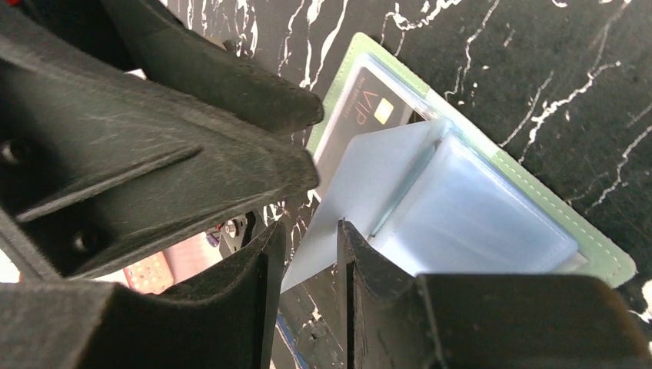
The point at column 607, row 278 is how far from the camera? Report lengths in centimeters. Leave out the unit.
10.9
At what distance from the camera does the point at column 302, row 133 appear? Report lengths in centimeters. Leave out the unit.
24.3
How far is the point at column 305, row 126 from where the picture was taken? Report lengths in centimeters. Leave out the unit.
16.8
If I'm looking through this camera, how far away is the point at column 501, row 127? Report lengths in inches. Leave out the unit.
5.3
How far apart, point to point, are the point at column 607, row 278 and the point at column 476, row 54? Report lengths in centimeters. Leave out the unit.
9.5
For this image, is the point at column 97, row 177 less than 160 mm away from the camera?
yes
